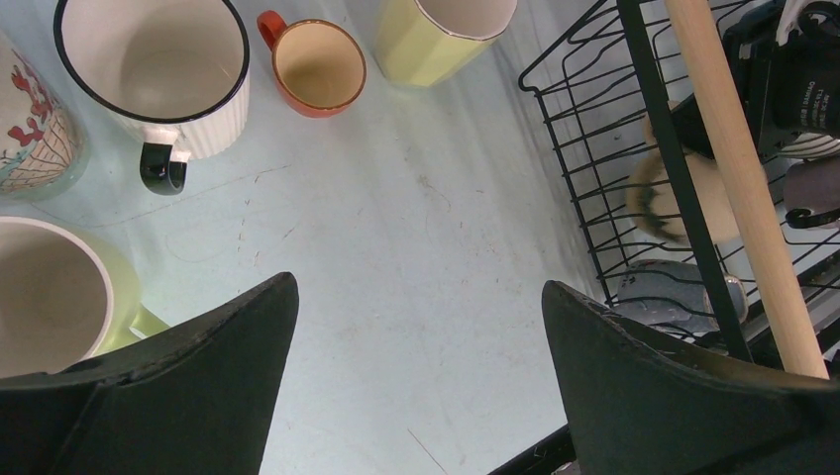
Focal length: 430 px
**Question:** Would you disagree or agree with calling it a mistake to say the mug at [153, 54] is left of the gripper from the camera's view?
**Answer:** disagree

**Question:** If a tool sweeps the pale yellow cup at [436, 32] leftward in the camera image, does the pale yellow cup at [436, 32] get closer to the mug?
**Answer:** yes

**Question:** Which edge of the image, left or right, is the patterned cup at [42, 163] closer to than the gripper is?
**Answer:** left

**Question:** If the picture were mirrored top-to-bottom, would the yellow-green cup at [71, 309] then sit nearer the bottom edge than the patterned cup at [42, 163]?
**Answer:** no

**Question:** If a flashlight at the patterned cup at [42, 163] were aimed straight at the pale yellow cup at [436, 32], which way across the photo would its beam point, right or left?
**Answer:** right

